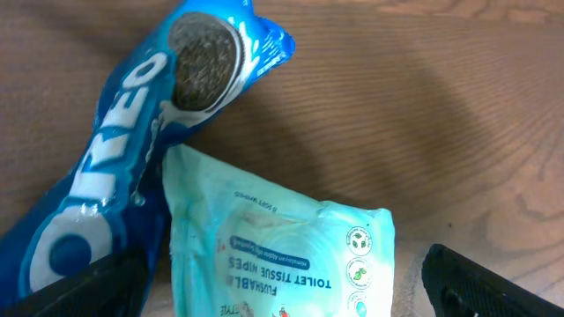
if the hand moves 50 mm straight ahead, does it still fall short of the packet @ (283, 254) no
